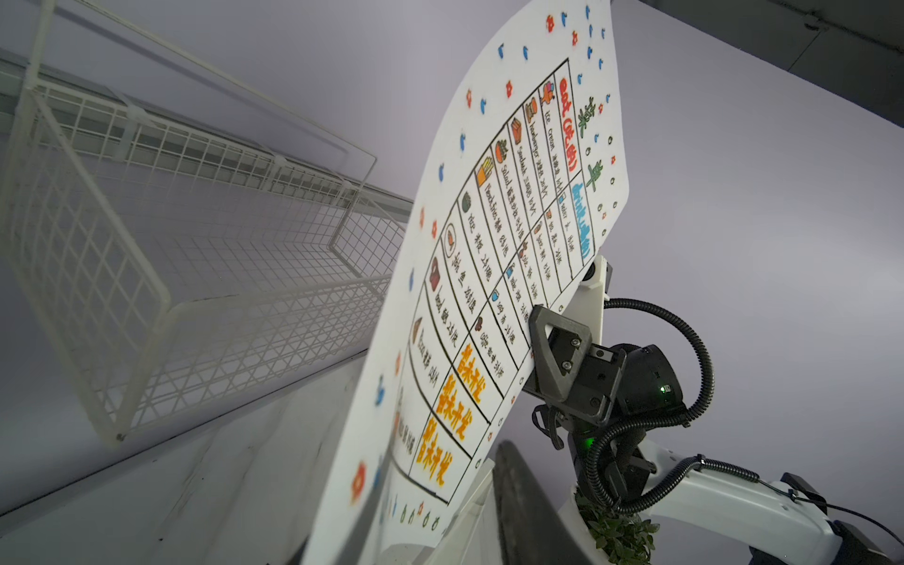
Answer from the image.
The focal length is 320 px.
Are the gripper fingertips closer than 54 mm to the sheet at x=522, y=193? Yes or no?
No.
